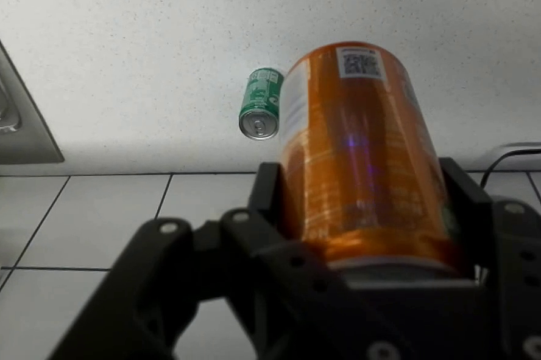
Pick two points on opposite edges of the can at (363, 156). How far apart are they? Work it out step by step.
Actual size ~ 5.2 cm
Opposite edges: (281, 164), (434, 151)
Size in the image = sqrt((434 - 281)**2 + (164 - 151)**2) = 154 px
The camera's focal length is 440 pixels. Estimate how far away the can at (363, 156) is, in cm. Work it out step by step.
Depth = focal length * actual size / size in the image = 440 * 5.2 / 154 = 14.9 cm
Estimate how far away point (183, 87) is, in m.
0.688
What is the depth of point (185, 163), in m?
0.799
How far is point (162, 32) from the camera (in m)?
0.629
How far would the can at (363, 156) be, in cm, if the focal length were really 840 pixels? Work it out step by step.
Depth = focal length * actual size / size in the image = 840 * 5.2 / 154 = 28.4 cm
